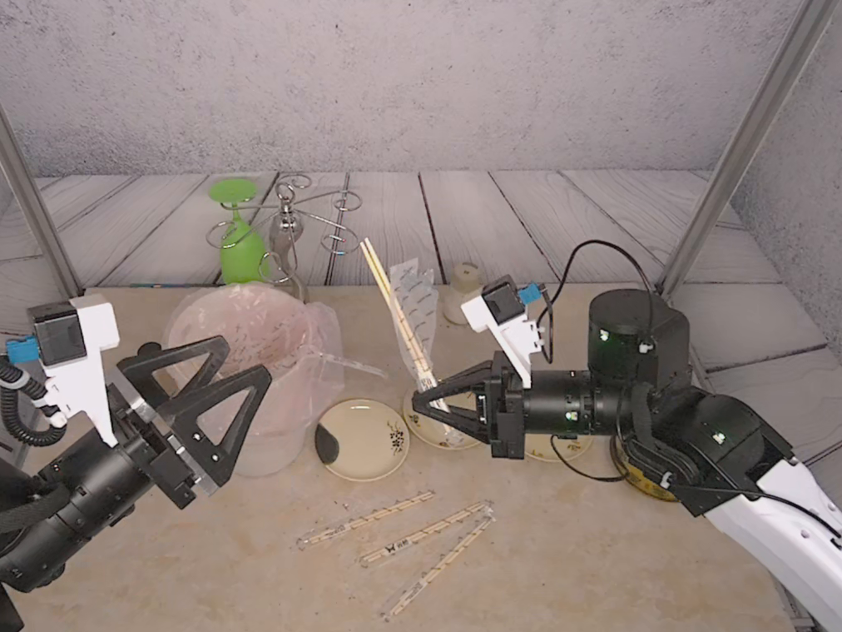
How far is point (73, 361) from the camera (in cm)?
38.1
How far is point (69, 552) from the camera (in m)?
0.398
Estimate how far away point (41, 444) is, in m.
0.402
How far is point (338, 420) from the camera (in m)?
1.031
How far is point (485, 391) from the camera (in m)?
0.545
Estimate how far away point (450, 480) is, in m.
0.968
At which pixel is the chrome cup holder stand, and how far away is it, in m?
(289, 212), 0.926 m
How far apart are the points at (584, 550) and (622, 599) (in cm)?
7.6
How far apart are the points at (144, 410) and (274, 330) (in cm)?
45.3
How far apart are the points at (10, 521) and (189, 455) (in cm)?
10.3
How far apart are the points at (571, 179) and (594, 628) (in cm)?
71.1
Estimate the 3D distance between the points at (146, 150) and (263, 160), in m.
0.194
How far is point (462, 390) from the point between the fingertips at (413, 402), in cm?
5.3
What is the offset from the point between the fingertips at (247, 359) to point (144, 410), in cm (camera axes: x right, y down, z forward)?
-6.0, 3.1, -4.7
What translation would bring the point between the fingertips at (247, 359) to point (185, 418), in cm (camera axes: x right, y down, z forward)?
-2.8, 3.3, -7.1
